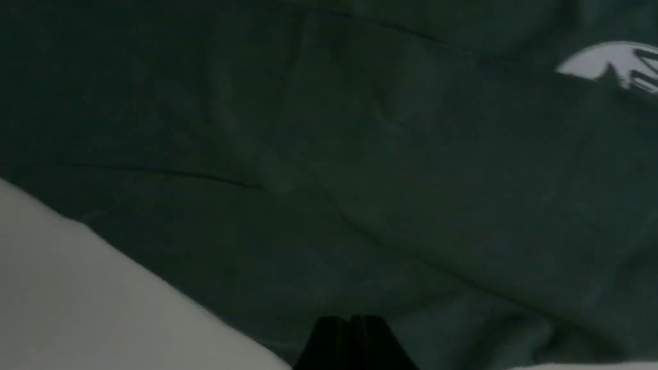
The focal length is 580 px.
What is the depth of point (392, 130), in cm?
29.4
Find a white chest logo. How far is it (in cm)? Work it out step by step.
Position in the image: (647, 68)
Endpoints: (641, 89), (651, 46)
Size in pixels = √((651 - 641)² + (89 - 46)²) = 44 px
Actual size ≈ 2.2 cm
Depth = focal length · actual size / size in pixels = 580 · 2.2 / 44 = 29.0 cm
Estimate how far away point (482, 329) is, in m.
0.269
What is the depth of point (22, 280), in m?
0.329
